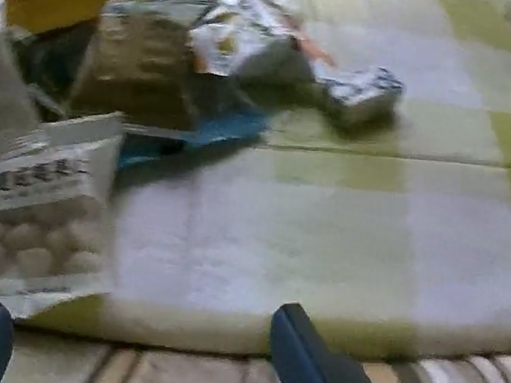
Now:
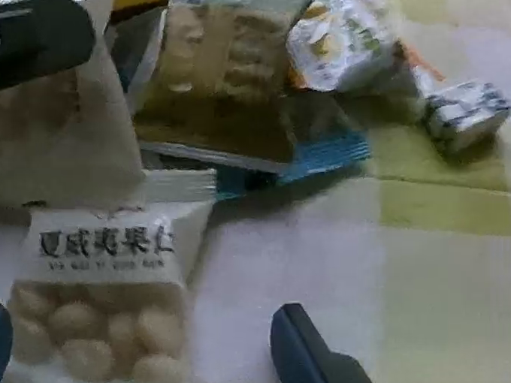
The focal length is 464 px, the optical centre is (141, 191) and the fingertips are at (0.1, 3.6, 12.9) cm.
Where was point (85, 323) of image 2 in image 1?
[30, 236]
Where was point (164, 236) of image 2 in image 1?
[81, 162]
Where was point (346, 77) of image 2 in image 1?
[243, 65]
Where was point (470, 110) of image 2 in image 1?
[360, 89]
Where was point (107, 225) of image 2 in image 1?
[39, 161]
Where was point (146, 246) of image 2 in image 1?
[68, 171]
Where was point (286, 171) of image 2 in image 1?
[191, 139]
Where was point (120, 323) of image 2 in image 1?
[55, 233]
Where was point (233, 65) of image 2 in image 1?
[145, 58]
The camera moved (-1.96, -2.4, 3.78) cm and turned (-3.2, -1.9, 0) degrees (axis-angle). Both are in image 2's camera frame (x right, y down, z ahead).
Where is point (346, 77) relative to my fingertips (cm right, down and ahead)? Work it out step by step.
Same point in image 1: (243, 65)
Lens distortion: too large to triangulate
Estimated depth: about 13.9 cm
Right of the camera: about 6.7 cm
Down from the camera: about -3.7 cm
From the fingertips = (right, down, depth) - fingertips = (6.7, -3.7, 13.9) - (0.1, 3.6, 12.9) = (6.6, -7.3, 1.0) cm
Between the fingers? no
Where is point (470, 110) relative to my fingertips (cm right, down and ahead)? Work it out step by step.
Same point in image 1: (360, 89)
Lens distortion: too large to triangulate
Estimated depth: about 13.6 cm
Right of the camera: about 12.0 cm
Down from the camera: about -2.9 cm
From the fingertips = (right, down, depth) - fingertips = (12.0, -2.9, 13.6) - (0.1, 3.6, 12.9) = (11.9, -6.5, 0.7) cm
Between the fingers? no
